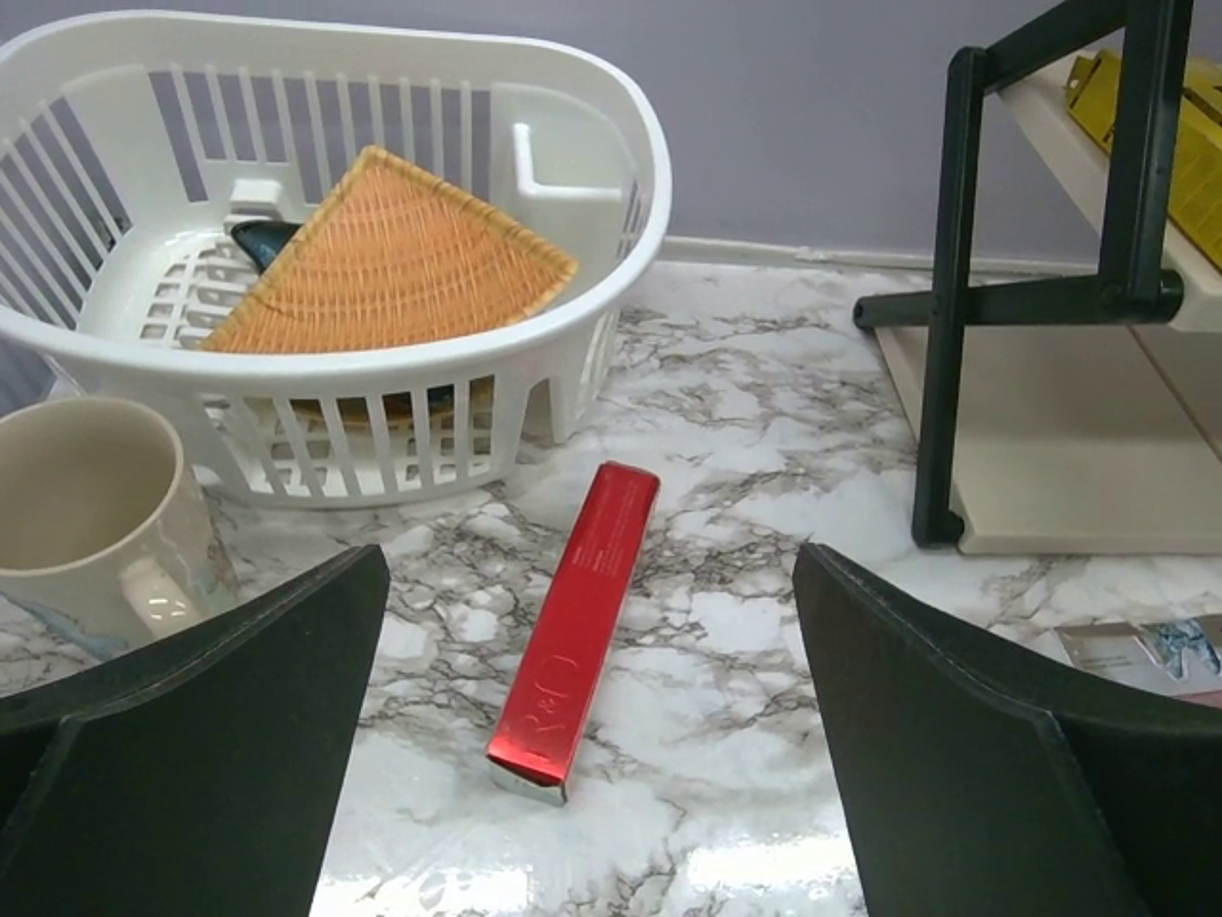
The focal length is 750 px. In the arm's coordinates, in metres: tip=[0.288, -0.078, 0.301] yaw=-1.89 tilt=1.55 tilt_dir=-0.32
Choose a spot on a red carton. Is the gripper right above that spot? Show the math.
Red carton: at (531, 749)
Spot straight below the gripper: (534, 859)
Error right in the picture: about -0.005 m
Error up in the picture: about 0.040 m
Picture right, in the arm's axes = (cos(yaw), sin(yaw)) = (cos(-1.89), sin(-1.89)) = (-0.314, -0.949)
Picture up, in the arm's axes = (-sin(yaw), cos(yaw)) = (0.949, -0.314)
Move = error right * picture right + error up * picture up = -0.005 * (-0.314, -0.949) + 0.040 * (0.949, -0.314) = (0.040, -0.008) m
Target = tip + move = (0.288, -0.078) + (0.040, -0.008) = (0.328, -0.086) m
Distance to move = sqrt(0.040^2 + (-0.008)^2) = 0.041 m
Lined up (within 0.02 m)? 0.041 >= 0.02, so no
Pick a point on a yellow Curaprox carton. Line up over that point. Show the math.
Yellow Curaprox carton: at (1093, 86)
Spot straight below the gripper: (534, 859)
Error right in the picture: about 0.274 m
Error up in the picture: about 0.337 m
Picture right, in the arm's axes = (cos(yaw), sin(yaw)) = (cos(-1.89), sin(-1.89)) = (-0.314, -0.949)
Picture up, in the arm's axes = (-sin(yaw), cos(yaw)) = (0.949, -0.314)
Move = error right * picture right + error up * picture up = 0.274 * (-0.314, -0.949) + 0.337 * (0.949, -0.314) = (0.234, -0.366) m
Target = tip + move = (0.288, -0.078) + (0.234, -0.366) = (0.522, -0.444) m
Distance to move = sqrt(0.234^2 + (-0.366)^2) = 0.434 m
Lined up already (within 0.02 m)? 0.434 >= 0.02, so no
